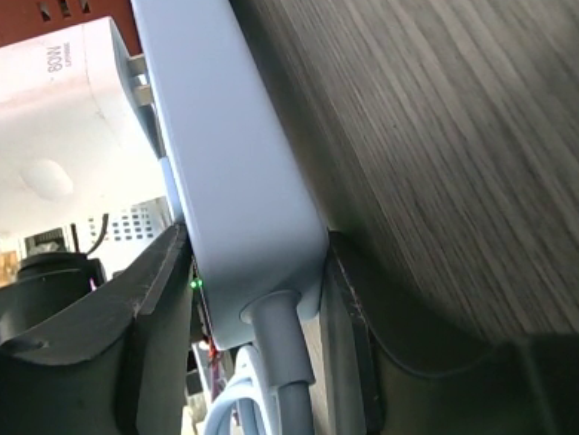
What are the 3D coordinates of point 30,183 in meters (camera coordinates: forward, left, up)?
(0.155, 0.070, 0.009)

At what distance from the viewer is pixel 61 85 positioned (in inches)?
5.50

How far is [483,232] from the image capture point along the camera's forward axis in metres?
0.09

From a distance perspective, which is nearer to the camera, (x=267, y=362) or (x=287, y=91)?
(x=267, y=362)

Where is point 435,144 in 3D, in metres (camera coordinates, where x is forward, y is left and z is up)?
(0.091, -0.023, 0.011)

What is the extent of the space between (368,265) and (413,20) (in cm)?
4.8

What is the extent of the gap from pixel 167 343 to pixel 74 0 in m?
0.13

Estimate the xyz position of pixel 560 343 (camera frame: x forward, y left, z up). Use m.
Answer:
(0.036, -0.016, -0.007)

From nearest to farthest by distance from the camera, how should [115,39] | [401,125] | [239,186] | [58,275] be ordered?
[401,125], [239,186], [115,39], [58,275]

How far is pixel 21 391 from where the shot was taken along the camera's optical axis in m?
0.05

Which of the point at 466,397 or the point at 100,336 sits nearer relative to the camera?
the point at 466,397

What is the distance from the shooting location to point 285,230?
11.5cm

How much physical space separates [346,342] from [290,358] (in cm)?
1.6

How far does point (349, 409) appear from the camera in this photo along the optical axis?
0.10 meters

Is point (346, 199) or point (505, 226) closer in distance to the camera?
point (505, 226)

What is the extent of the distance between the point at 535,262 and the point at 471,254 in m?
0.01

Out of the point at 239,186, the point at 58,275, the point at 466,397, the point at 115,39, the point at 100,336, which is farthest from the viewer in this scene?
the point at 58,275

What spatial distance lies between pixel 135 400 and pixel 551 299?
2.16 inches

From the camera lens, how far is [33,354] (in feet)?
0.21

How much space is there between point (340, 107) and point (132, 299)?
59 mm

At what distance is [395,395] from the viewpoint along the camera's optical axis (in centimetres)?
6.4

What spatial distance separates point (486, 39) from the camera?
0.07m

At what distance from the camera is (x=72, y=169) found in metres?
0.16
